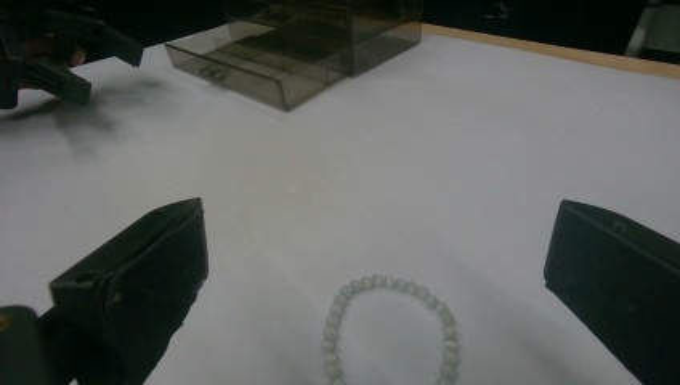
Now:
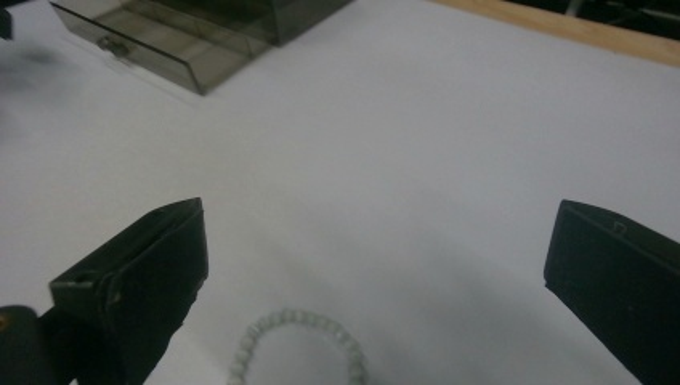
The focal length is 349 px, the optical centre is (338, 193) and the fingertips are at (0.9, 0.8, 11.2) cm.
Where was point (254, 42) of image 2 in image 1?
[331, 72]
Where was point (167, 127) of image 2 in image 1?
[257, 134]
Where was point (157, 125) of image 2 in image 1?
[248, 133]
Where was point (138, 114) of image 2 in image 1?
[231, 124]
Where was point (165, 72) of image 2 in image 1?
[254, 94]
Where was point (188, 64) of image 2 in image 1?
[279, 82]
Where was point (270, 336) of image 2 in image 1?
[360, 300]
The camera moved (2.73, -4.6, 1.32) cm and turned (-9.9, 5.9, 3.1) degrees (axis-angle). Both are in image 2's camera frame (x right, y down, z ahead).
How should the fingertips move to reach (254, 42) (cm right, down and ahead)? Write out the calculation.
In image 1: (331, 72)
Lens distortion: small
Corrected for the turn = (331, 72) rotated by (9.9, -5.9, -3.1) degrees = (284, 0)
Parallax in y = 0 − 42 = -42 px
Pixels from centre = 0 − 193 = -193 px
Depth = (focal length × move down − pixels from centre × move ahead) / parallax = (349 × (-4.6) − (-193) × 1.32) / (-42) = (-1605.4 − (-254.76)) / (-42) = -1350.64 / (-42) = 32.2 cm
Right of the camera = (x − centre x) × depth / focal length = (254 − 338) × 32.2 / 349 = -7.8 cm
Down from the camera = (y − centre y) × depth / focal length = (42 − 193) × 32.2 / 349 = -13.9 cm
Offset = (right, down, depth) − fingertips = (-7.8, -13.9, 32.2) − (0.9, 0.8, 11.2) = (-8.7, -14.7, 21.0) cm
Between the fingers? no
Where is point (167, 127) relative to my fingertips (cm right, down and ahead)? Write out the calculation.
In image 1: (257, 134)
Lens distortion: small
Corrected for the turn = (257, 134) rotated by (9.9, -5.9, -3.1) degrees = (208, 72)
Parallax in y = 72 − 127 = -55 px
Pixels from centre = 72 − 193 = -121 px
Depth = (focal length × move down − pixels from centre × move ahead) / parallax = (349 × (-4.6) − (-121) × 1.32) / (-55) = (-1605.4 − (-159.72)) / (-55) = -1445.68 / (-55) = 26.3 cm
Right of the camera = (x − centre x) × depth / focal length = (167 − 338) × 26.3 / 349 = -12.9 cm
Down from the camera = (y − centre y) × depth / focal length = (127 − 193) × 26.3 / 349 = -5.0 cm
Offset = (right, down, depth) − fingertips = (-12.9, -5.0, 26.3) − (0.9, 0.8, 11.2) = (-13.8, -5.8, 15.1) cm
Between the fingers? no
